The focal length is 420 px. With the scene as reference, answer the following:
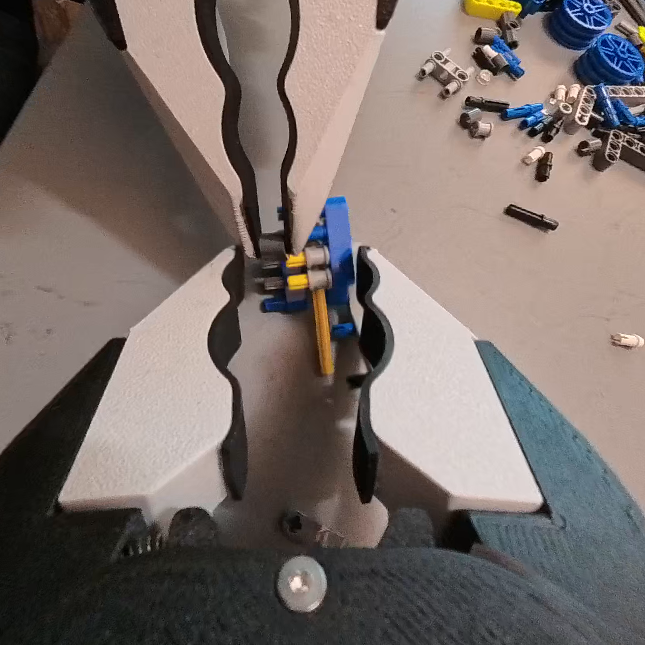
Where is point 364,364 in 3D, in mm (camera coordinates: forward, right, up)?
(168, 16, -15)

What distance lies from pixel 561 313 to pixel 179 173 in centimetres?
17.8

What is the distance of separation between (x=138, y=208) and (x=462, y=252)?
0.460 feet

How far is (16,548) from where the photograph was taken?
57 mm

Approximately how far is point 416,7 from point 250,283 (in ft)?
0.643

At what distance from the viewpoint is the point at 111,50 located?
180mm

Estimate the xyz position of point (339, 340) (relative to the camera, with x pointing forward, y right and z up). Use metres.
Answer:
(0.168, 0.006, -0.006)

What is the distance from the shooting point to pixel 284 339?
16.3 cm

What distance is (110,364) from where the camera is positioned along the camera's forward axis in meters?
0.084

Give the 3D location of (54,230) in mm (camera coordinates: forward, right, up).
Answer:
(154, -103, 36)

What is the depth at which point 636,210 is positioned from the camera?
0.731ft

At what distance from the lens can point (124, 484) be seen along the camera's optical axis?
6.5cm

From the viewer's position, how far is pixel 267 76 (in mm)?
195

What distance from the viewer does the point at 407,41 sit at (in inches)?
8.73

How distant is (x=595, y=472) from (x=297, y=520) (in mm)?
99

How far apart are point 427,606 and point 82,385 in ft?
0.220

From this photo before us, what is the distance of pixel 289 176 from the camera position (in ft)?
0.363
